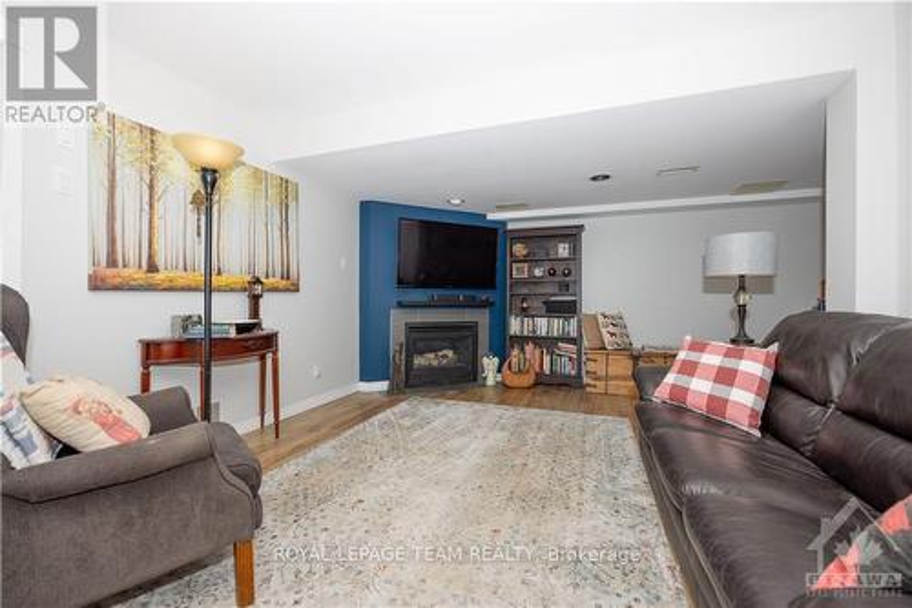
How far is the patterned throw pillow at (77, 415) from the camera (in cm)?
106.2
